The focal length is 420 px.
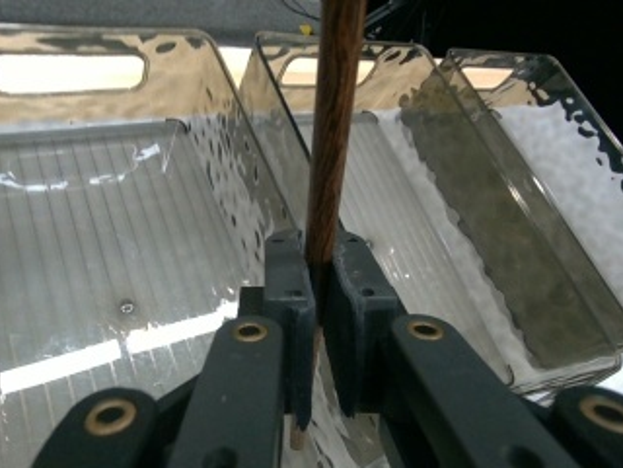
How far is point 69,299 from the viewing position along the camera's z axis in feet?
0.706

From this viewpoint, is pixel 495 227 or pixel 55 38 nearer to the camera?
pixel 55 38

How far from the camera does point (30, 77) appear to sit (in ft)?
0.728

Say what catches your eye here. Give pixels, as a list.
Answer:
- chopstick (331,125)

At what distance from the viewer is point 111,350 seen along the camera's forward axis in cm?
21.3

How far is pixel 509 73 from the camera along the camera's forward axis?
44.1cm

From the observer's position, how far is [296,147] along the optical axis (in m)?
0.237

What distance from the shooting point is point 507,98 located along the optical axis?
0.480m

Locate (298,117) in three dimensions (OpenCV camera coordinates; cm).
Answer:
(-1.2, -9.8, 35.8)

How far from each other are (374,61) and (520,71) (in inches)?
7.69

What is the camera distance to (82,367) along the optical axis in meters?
0.203

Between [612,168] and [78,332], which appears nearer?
[78,332]

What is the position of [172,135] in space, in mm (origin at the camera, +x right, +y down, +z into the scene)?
(-99, -70, 293)

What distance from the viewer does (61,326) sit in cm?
20.8

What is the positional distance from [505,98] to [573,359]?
305 mm

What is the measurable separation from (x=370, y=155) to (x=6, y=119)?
270 millimetres

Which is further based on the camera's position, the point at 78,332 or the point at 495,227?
the point at 495,227

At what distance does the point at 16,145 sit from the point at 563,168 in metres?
0.479
